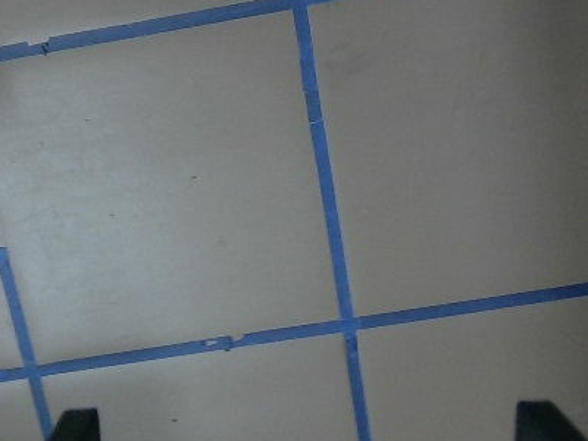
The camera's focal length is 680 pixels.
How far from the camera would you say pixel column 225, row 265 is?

I'd say 20.1 inches.

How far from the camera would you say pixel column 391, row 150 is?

I'd say 19.3 inches.

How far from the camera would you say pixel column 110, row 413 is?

I'd say 21.3 inches.

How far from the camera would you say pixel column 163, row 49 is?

I'd say 18.4 inches.

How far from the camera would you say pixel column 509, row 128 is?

I'd say 19.2 inches.

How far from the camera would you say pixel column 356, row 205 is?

I'd say 19.7 inches.

